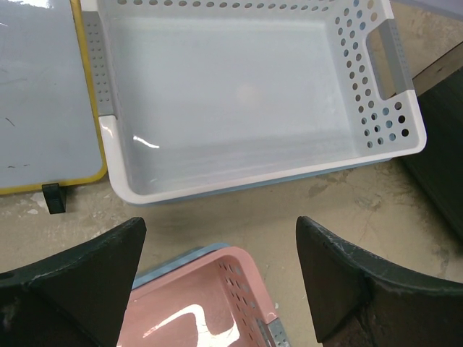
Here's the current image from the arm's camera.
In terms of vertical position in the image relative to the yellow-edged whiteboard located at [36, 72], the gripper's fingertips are further down.
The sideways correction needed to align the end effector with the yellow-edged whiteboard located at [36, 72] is 20 cm to the left.
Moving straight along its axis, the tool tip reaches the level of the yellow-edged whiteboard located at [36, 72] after 19 cm.
